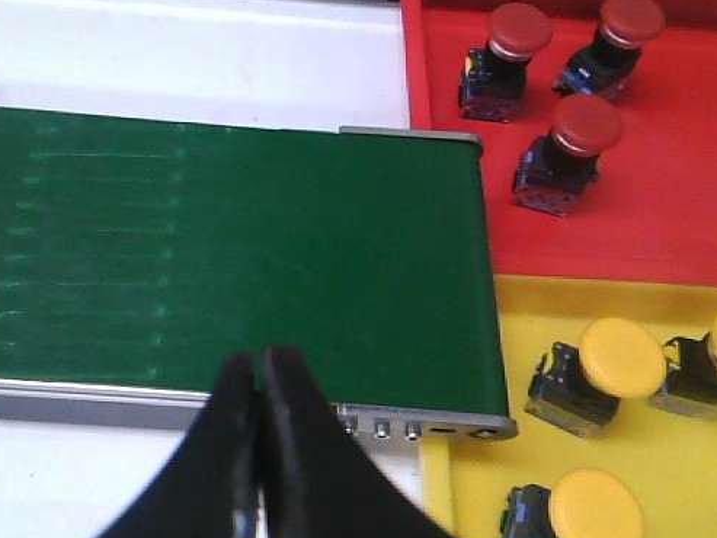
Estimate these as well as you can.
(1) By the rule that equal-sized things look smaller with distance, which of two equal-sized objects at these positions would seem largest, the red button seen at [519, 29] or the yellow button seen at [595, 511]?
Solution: the yellow button
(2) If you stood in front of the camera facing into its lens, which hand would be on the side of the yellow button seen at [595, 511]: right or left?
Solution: left
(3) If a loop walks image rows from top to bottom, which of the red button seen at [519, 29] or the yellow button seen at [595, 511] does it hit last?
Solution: the yellow button
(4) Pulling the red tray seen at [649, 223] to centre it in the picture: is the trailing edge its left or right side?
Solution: right
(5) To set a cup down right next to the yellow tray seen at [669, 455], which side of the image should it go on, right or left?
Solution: right
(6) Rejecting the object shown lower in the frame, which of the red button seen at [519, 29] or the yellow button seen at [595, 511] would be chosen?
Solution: the red button
